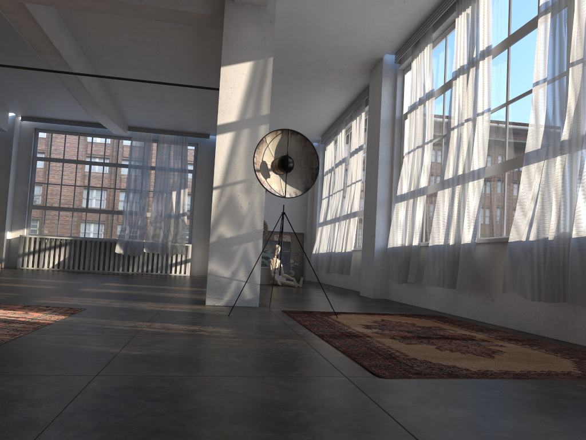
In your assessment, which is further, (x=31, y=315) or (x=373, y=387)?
(x=31, y=315)

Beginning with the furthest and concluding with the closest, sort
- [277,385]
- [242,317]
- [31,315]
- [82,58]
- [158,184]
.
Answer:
[158,184] > [82,58] > [242,317] > [31,315] > [277,385]

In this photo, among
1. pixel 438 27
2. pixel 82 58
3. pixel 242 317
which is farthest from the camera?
pixel 82 58

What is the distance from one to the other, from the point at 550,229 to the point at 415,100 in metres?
4.04

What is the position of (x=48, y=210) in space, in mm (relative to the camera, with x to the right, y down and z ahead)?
(-7094, -548, 13532)

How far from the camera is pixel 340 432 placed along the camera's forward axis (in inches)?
62.4

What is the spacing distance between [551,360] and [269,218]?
1202cm

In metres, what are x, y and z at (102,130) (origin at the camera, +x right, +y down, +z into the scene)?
(-5.84, -2.75, 13.93)

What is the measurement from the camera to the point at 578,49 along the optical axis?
407cm

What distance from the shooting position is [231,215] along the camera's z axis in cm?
570

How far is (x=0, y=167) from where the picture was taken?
42.8 ft

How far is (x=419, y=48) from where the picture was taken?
7420 mm

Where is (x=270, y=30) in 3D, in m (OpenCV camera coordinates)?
(-0.51, -2.33, 5.90)

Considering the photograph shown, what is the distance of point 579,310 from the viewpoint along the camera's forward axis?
12.9 ft

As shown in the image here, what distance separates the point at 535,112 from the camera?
4.52 metres

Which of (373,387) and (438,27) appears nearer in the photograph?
(373,387)

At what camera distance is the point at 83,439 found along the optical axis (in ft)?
4.65

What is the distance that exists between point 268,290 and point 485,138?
492 centimetres

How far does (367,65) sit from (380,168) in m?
1.90

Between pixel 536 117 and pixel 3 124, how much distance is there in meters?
12.9

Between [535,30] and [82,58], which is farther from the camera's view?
[82,58]

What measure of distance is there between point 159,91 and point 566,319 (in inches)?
365

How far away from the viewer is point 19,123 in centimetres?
1346
